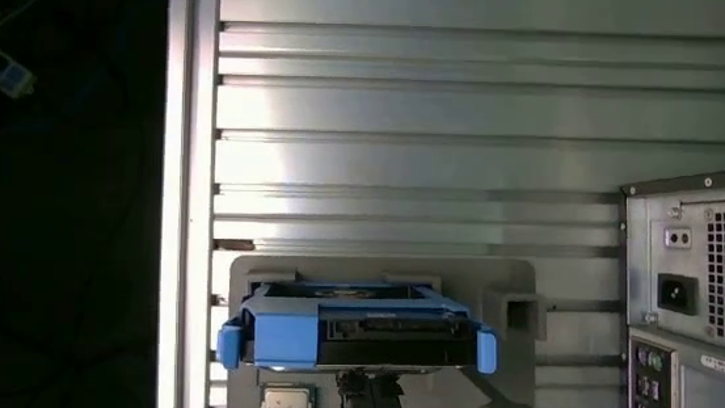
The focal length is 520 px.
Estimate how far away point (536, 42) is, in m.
0.39
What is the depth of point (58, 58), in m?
1.20
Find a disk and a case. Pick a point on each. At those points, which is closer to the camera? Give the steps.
Disk: pixel (353, 333), depth ≈ 21.9 cm
Case: pixel (694, 328), depth ≈ 32.1 cm
Comparison: 21.9 < 32.1
Closer: disk
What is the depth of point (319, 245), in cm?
37.5
